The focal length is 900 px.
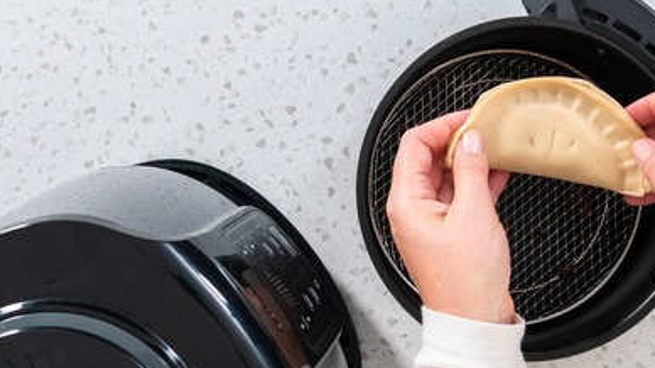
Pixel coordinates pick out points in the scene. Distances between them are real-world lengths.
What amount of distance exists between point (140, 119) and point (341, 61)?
0.18 meters

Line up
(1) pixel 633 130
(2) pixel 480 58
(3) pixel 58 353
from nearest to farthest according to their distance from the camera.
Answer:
(3) pixel 58 353, (1) pixel 633 130, (2) pixel 480 58

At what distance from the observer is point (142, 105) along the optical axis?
0.81 meters

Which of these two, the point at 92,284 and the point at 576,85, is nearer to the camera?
the point at 92,284

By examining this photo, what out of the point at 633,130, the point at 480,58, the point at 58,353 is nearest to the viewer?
the point at 58,353

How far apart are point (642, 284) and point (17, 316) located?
436 mm

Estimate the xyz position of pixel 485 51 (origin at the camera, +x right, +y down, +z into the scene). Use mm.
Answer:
(121, -102, 685)

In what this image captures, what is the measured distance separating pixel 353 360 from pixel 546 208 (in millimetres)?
212

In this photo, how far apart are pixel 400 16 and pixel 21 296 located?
16.2 inches

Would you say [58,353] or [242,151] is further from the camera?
[242,151]

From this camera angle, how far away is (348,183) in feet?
2.60

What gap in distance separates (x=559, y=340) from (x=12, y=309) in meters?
0.39

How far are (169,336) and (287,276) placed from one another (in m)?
0.13

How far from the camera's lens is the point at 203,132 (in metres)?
0.80

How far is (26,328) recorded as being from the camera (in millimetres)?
505

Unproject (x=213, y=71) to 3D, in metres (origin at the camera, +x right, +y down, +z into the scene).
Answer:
(-0.10, -0.10, 0.80)

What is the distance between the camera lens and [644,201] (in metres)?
0.64

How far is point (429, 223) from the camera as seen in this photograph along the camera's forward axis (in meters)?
0.55

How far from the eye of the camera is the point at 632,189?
2.00 feet

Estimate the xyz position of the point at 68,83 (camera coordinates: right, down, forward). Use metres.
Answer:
(-0.22, -0.09, 0.81)

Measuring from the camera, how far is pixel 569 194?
70cm

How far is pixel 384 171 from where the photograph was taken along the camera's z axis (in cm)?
70

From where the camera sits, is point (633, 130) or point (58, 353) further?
point (633, 130)
